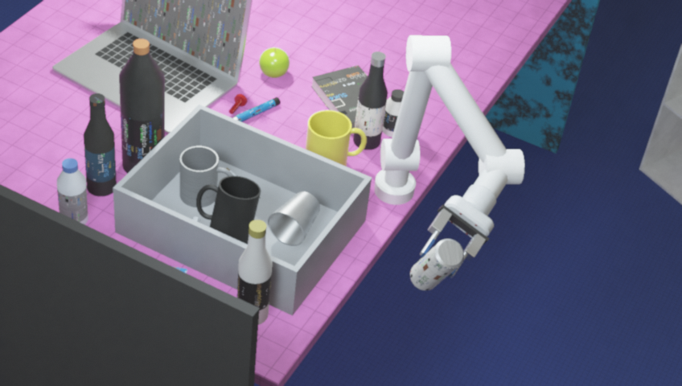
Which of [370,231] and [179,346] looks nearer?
[179,346]

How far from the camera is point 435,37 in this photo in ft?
7.474

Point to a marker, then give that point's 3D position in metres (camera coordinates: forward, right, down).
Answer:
(257, 109), at (2.773, -0.181, -0.181)

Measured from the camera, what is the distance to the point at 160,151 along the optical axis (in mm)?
2507

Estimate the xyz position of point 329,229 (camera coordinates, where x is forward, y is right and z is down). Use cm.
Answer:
(237.9, -2.2, 6.8)

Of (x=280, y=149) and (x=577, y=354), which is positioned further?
(x=577, y=354)

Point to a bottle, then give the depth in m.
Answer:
(371,104), 2.647 m

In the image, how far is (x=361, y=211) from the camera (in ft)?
8.266

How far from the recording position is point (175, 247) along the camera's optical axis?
2.423 metres

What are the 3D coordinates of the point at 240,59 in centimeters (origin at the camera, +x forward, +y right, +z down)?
(281.0, -22.1, -29.4)

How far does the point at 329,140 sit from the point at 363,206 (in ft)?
0.541

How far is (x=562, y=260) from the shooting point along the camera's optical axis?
361.9 cm

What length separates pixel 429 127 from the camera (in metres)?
2.808

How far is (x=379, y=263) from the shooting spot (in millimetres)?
3545

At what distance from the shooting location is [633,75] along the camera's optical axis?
14.061ft

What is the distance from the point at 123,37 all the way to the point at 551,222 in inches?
56.93

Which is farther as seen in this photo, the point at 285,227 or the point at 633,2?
the point at 633,2

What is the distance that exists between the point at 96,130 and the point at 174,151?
183 mm

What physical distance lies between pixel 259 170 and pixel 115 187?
0.338m
